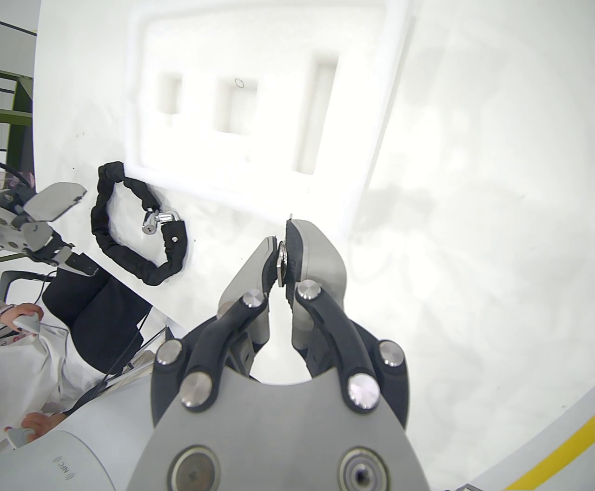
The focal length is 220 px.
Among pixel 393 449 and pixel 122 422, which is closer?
pixel 393 449

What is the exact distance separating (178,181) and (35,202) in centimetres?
16.4

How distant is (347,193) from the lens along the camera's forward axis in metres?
0.195

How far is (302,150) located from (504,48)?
185mm

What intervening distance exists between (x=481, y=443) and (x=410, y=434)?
0.082 meters

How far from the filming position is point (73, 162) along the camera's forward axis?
41.9cm

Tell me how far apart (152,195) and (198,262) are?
0.122 meters

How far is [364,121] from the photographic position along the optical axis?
0.580 ft

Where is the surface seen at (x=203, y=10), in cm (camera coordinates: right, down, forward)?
(-8.2, -23.2, 21.1)

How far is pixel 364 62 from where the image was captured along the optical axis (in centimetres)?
16.8

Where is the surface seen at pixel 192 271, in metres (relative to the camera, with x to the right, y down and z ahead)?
(-0.147, 0.053, 0.353)

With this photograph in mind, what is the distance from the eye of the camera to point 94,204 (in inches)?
16.54

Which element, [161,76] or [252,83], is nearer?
[252,83]

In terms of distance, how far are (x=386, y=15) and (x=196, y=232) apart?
0.317 metres

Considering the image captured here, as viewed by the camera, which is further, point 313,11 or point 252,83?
point 252,83

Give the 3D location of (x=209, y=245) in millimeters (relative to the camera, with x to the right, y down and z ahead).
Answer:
(-110, 11, 327)

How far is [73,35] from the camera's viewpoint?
1.124ft

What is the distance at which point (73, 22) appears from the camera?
0.336 m

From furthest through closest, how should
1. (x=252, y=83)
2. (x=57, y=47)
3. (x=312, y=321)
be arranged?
(x=57, y=47), (x=252, y=83), (x=312, y=321)

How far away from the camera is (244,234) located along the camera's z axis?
0.976ft

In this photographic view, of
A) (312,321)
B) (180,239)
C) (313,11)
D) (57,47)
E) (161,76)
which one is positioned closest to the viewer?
(312,321)

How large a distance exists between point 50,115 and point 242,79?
49.0cm

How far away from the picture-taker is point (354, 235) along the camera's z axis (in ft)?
0.785
